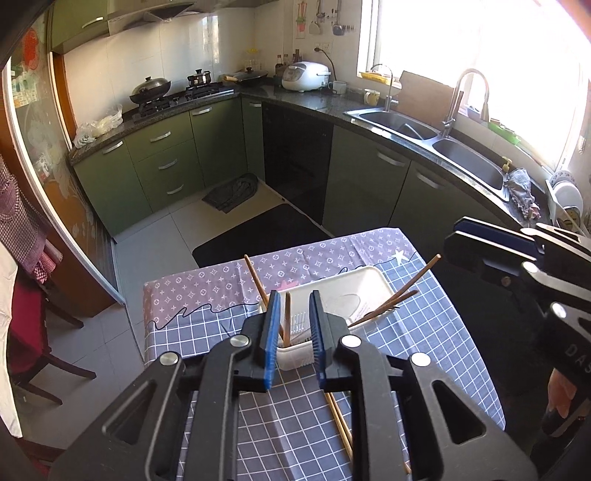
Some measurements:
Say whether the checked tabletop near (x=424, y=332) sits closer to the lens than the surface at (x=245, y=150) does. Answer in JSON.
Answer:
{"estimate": true}
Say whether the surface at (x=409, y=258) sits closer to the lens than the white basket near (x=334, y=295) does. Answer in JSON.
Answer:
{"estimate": false}
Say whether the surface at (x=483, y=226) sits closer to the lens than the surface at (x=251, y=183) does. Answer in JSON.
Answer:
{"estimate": true}
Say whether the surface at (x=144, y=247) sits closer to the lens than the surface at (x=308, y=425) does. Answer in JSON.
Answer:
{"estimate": false}
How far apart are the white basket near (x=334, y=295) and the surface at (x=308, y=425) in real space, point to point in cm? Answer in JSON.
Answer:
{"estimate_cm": 20.9}
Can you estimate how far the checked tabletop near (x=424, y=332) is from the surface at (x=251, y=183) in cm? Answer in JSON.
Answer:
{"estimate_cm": 176.0}
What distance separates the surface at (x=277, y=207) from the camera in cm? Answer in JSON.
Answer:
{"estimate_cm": 166.0}
